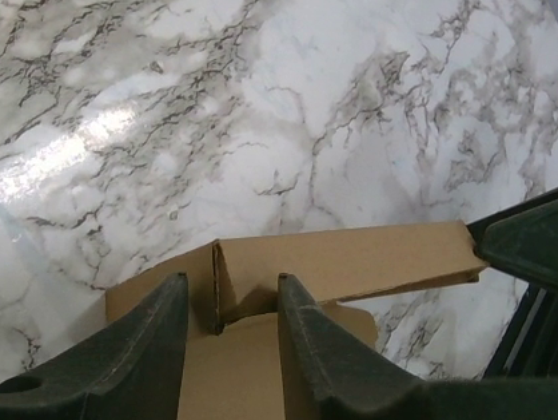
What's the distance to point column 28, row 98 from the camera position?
0.201 meters
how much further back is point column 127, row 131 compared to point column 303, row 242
0.057 meters
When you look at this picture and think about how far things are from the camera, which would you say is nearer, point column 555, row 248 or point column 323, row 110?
point column 555, row 248
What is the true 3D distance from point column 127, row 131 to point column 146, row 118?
0.012 meters
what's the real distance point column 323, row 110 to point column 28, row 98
0.166 meters
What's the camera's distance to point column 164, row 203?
0.230 meters
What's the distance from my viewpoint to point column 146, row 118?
0.233 meters
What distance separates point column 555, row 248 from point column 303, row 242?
0.109 meters
